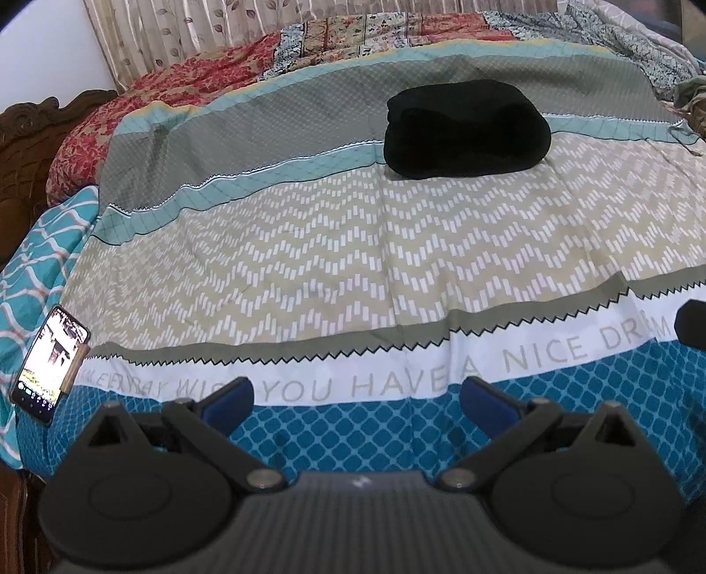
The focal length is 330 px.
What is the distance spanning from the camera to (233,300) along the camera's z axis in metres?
0.301

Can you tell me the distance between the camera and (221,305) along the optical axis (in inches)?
11.84

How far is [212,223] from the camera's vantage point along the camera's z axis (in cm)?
42.9

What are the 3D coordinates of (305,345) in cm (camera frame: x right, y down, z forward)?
(-4.4, 3.2, 25.1)

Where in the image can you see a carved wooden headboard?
(26, 146)

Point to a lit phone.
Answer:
(48,364)

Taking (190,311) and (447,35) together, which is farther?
(447,35)

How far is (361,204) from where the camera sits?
360 mm

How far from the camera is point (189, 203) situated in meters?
0.490

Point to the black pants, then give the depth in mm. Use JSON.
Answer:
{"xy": [466, 128], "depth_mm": 313}

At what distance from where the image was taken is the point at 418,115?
0.318m

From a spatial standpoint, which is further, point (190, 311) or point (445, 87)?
point (445, 87)

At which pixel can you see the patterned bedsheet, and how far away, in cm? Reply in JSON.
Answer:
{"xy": [353, 264], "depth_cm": 30.0}

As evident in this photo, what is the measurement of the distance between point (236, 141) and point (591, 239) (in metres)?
0.616

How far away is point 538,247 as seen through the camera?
0.259 m

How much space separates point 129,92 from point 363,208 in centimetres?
107.3

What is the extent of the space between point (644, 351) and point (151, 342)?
1.438ft

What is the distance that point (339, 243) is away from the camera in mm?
326

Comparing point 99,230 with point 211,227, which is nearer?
point 211,227

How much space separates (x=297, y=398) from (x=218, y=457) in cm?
15.8

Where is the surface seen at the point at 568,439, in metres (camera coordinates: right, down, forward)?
(0.056, 0.037, 0.072)
